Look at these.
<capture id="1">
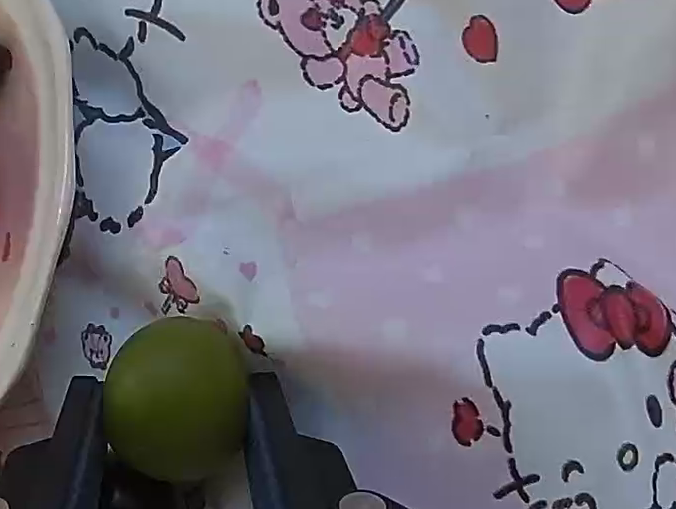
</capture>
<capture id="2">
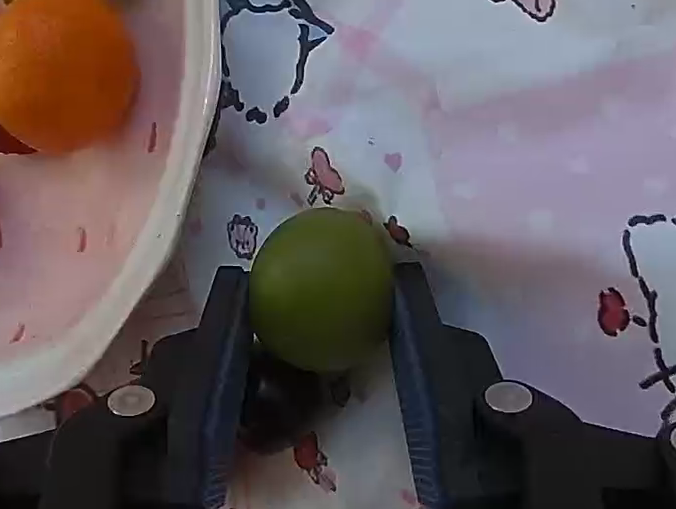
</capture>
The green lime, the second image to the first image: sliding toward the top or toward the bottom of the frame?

Toward the bottom.

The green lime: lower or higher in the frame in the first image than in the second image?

Lower.

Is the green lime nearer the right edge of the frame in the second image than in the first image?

Yes.

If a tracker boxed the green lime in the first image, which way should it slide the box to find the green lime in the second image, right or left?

Right.

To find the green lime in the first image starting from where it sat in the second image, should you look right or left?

Left.

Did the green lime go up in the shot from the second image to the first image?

No.

